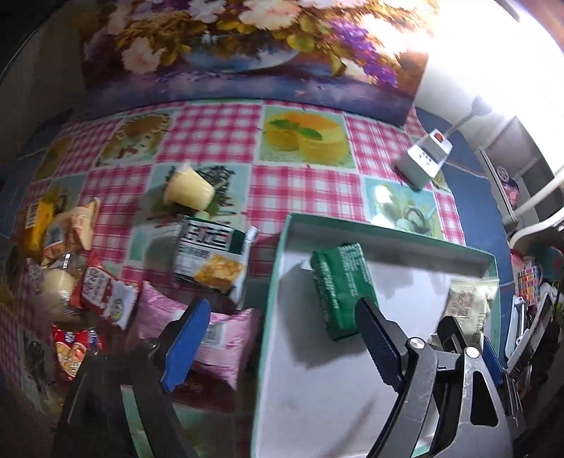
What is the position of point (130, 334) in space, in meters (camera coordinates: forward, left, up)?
(0.128, 0.118, -0.072)

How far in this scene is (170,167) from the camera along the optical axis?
0.21 meters

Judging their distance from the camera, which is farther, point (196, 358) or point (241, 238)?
point (241, 238)

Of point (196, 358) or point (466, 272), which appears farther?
point (466, 272)

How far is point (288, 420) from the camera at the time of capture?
135 millimetres

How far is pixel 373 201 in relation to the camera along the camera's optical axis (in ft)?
0.73

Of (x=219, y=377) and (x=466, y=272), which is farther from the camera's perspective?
(x=466, y=272)

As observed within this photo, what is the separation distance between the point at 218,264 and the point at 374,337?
11.7 cm

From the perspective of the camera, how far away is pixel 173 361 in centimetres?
6.9

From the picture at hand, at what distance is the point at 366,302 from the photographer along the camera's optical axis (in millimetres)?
98

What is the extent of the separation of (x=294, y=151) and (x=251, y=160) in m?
0.05

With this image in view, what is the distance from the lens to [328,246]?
0.631 feet

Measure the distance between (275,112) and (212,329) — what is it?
275 mm

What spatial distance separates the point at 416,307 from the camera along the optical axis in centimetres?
18.0

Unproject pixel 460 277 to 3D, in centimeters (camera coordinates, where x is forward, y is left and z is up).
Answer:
(19.7, -22.3, -4.5)

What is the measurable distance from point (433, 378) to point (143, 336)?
6.66 inches

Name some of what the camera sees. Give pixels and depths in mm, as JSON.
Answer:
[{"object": "teal-rimmed tray", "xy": [388, 234], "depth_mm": 181}, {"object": "pink packet", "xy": [218, 338], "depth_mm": 127}, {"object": "green snack packet", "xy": [340, 289], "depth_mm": 156}, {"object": "white power strip", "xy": [425, 162], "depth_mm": 218}, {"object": "green-white cracker packet", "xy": [211, 257], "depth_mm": 157}, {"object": "yellow jelly cup", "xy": [188, 192], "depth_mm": 174}]

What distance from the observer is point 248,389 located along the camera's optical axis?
14.6 centimetres
